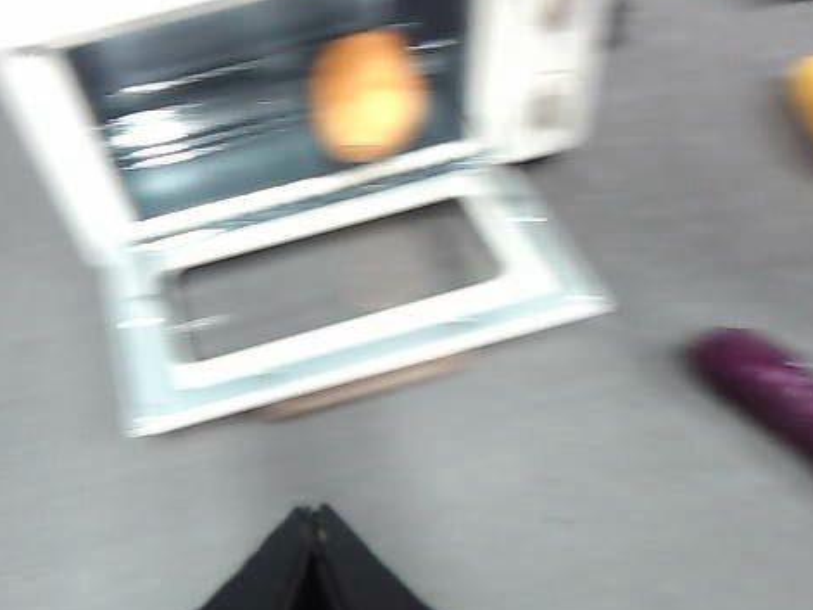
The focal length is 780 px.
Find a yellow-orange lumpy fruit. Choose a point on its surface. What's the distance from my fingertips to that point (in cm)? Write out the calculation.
Where the fingertips would meet: pixel (317, 561), depth ~ 12.3 cm
Yellow-orange lumpy fruit: pixel (370, 94), depth ~ 52.4 cm
Forward = object depth - fingertip depth = 52.4 - 12.3 = 40.1 cm
Right of the fingertips ~ 3.8 cm
Down from the fingertips ~ -21.5 cm
Distance = sqrt(forward**2 + right**2 + down**2) = sqrt(40.1**2 + 3.8**2 + (-21.5)**2) = 45.7 cm
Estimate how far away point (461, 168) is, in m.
0.570
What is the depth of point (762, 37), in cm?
67.0
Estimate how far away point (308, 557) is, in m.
0.109
